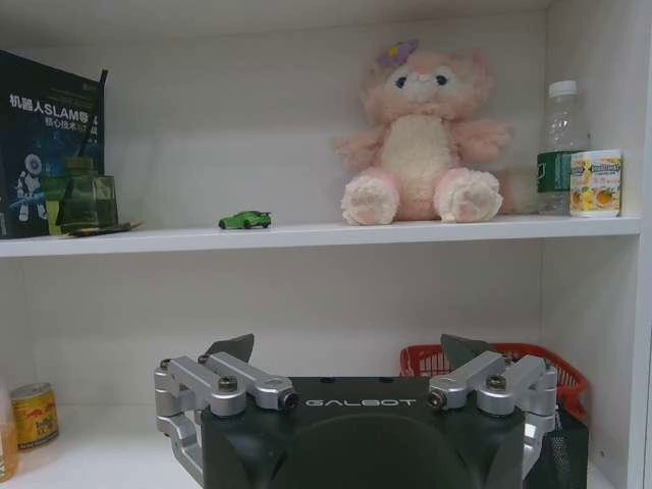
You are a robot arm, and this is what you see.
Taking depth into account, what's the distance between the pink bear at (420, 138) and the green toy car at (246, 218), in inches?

Roughly 10.4 inches

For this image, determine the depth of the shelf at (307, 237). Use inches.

Roughly 18.6 inches

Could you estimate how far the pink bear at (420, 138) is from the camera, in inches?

Roughly 21.8 inches

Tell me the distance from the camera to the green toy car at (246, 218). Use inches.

Roughly 21.1 inches

